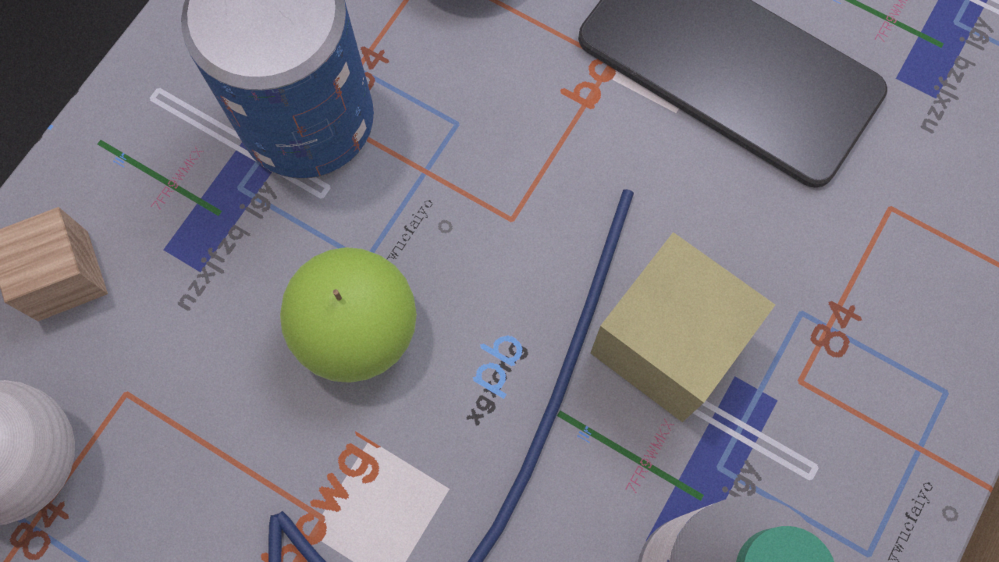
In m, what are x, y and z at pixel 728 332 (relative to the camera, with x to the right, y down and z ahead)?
(0.105, 0.024, 0.460)

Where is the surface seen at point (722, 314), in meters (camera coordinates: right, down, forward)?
(0.102, 0.016, 0.462)

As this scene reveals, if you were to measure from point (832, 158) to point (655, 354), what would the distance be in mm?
166

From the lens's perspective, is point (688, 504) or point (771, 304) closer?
point (771, 304)

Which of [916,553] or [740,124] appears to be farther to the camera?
[740,124]

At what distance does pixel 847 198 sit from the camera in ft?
1.771

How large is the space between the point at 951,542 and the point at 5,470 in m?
0.441

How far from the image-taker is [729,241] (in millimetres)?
533

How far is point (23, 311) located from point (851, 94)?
17.62 inches

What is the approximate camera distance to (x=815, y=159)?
0.538 meters

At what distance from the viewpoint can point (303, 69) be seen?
0.443 metres

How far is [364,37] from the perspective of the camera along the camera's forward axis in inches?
22.42

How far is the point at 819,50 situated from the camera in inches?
21.90

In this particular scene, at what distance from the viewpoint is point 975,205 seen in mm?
538

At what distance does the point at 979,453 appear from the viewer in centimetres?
50.1

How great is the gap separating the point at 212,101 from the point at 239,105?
105 millimetres

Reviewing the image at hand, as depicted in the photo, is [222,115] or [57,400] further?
[222,115]
